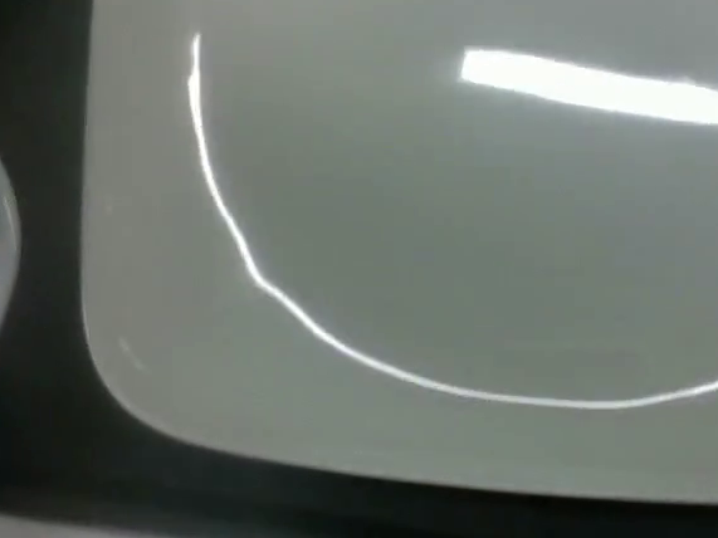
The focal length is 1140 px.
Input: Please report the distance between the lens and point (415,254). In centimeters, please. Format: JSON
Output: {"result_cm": 30}
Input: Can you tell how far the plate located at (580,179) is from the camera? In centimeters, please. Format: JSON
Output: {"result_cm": 30}
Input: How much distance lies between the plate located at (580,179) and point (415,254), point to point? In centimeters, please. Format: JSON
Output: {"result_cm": 5}
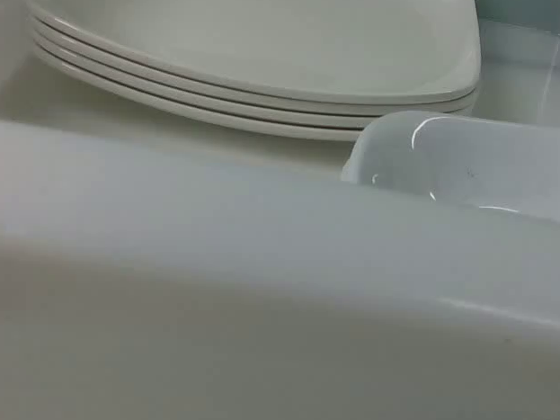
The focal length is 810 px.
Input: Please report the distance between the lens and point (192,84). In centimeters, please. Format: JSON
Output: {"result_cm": 39}
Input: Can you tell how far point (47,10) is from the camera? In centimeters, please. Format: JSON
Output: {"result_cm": 39}
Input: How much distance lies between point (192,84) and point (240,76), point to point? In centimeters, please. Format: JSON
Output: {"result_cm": 2}
